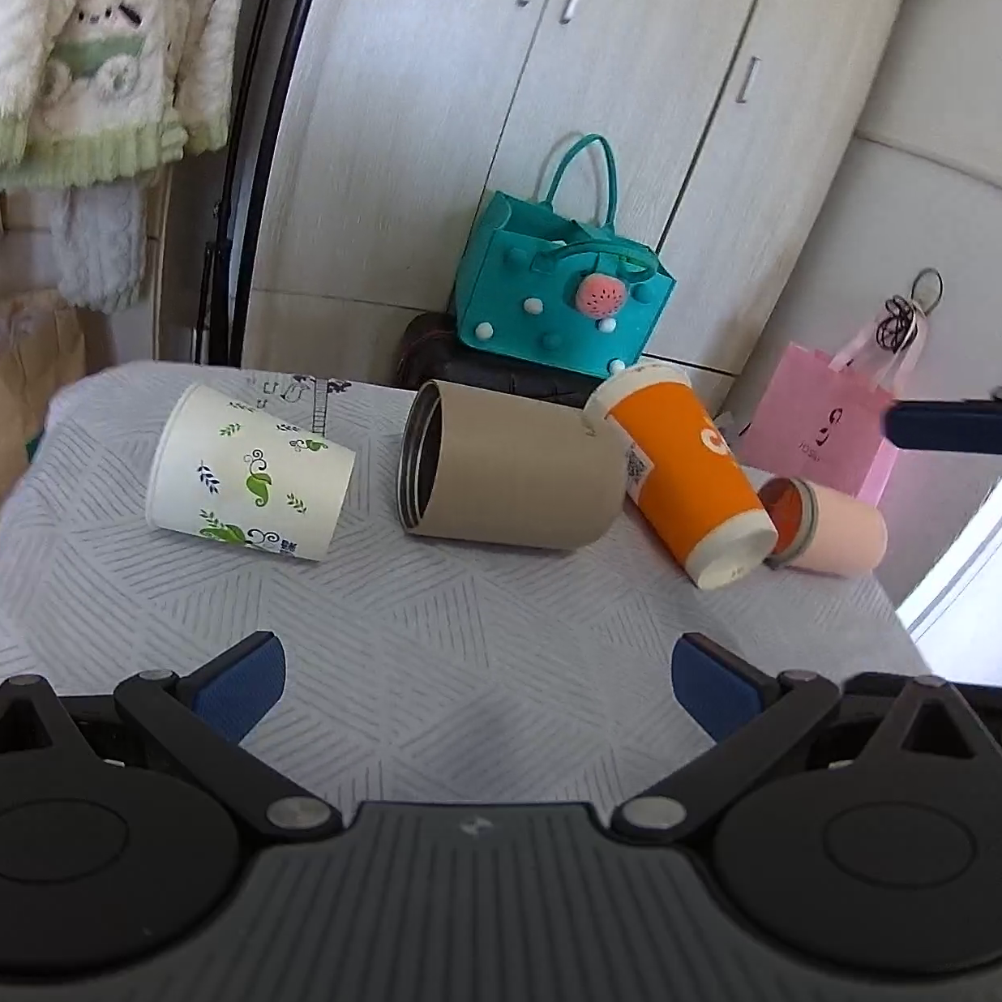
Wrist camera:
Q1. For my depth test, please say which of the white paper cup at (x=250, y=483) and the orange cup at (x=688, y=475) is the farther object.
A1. The orange cup

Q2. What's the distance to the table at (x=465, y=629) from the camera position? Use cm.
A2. 26.9 centimeters

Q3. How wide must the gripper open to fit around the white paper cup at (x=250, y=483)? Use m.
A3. 0.057 meters

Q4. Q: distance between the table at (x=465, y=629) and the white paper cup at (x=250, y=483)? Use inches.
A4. 4.5 inches

